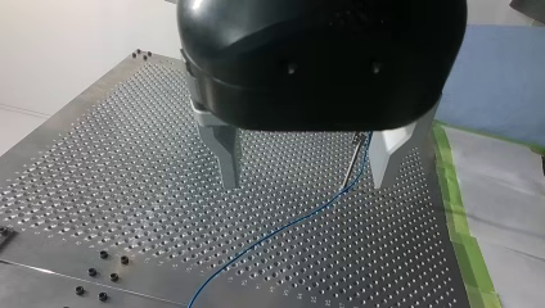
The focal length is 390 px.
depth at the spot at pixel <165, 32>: 150.6 cm
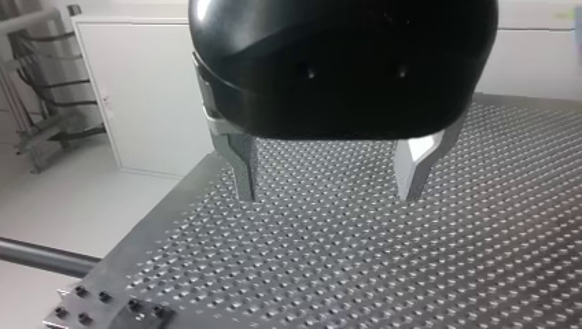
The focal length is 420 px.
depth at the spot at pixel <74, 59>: 203.4 cm
